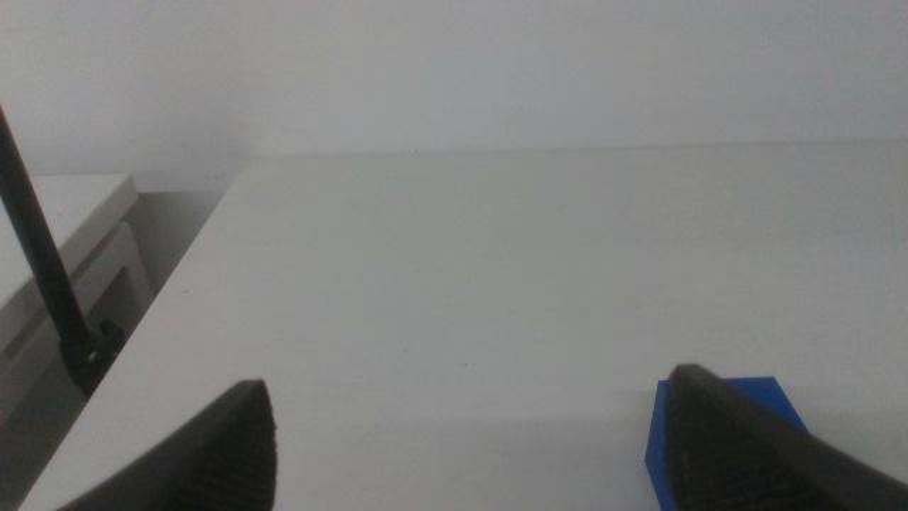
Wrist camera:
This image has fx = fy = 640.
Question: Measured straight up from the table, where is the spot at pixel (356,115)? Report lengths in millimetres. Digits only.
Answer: 44

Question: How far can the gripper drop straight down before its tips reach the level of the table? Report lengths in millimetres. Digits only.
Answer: 161

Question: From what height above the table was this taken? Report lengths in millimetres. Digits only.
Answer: 250

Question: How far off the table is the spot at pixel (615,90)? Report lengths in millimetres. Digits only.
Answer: 61

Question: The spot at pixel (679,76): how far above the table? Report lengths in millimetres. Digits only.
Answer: 73

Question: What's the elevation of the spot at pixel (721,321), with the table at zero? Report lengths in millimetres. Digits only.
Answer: 0

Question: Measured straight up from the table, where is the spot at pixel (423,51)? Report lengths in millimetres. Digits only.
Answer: 101

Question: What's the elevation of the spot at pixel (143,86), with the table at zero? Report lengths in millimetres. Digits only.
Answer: 75

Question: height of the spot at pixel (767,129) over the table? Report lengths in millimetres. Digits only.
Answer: 20

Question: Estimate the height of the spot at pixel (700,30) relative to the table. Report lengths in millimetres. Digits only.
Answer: 113

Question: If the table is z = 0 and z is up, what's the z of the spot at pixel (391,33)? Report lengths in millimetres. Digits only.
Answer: 117

